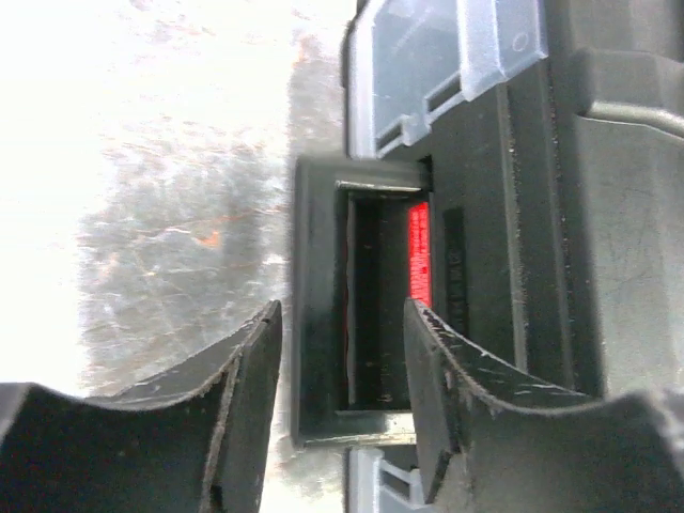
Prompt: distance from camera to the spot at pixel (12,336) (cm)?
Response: about 25.8 cm

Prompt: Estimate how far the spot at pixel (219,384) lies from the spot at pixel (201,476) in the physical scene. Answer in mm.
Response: about 17 mm

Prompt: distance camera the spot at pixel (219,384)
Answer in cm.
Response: about 7.9 cm

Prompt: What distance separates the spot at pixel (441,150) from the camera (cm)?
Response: about 20.7 cm

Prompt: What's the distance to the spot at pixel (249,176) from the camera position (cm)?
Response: about 36.6 cm

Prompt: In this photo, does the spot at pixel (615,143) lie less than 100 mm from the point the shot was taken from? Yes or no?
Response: no

